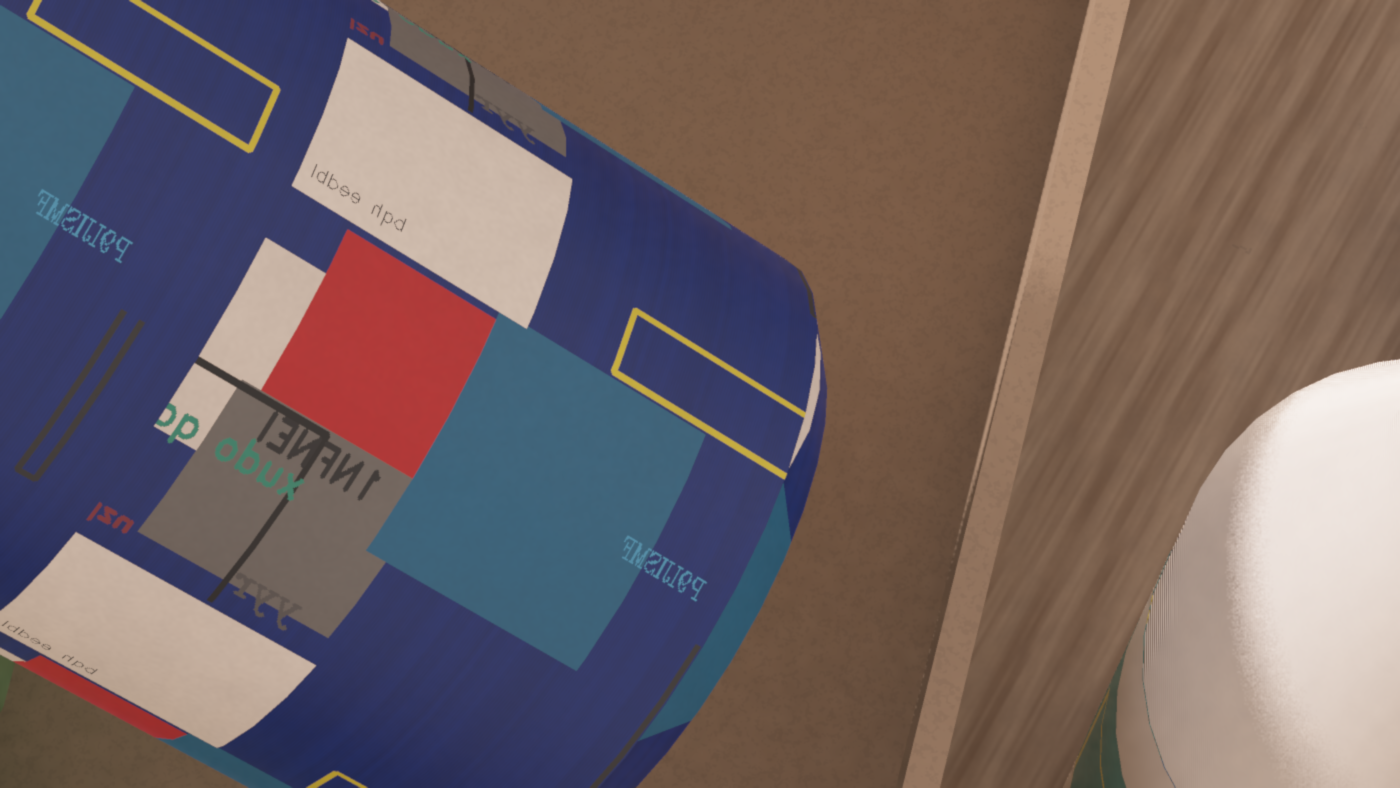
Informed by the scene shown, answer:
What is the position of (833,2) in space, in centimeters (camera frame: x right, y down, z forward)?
(2.1, -6.2, 54.1)

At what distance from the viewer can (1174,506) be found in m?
0.515

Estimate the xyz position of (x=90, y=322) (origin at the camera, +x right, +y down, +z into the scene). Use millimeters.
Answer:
(-59, -7, 329)

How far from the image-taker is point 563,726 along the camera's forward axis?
0.352 metres

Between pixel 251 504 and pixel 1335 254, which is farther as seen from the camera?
pixel 1335 254

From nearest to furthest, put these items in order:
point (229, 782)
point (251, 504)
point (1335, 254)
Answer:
point (251, 504) → point (229, 782) → point (1335, 254)

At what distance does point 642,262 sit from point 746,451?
0.023m

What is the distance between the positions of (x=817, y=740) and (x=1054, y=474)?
56mm

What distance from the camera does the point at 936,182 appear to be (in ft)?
1.740

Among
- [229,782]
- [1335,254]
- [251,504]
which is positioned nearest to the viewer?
[251,504]

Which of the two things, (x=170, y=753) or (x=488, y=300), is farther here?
(x=170, y=753)

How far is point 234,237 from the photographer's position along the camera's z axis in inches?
13.12

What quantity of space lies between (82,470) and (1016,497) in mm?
212

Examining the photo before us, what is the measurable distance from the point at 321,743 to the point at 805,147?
200 mm

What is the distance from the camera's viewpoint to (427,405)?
340 millimetres

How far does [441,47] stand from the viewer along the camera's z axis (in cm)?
36.6

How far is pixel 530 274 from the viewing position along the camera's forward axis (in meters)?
0.349

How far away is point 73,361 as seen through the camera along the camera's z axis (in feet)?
1.081

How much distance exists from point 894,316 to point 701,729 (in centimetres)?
7.2

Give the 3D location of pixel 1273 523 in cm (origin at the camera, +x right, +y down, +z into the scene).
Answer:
(5.9, 1.3, 34.7)

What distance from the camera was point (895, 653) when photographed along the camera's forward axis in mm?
503
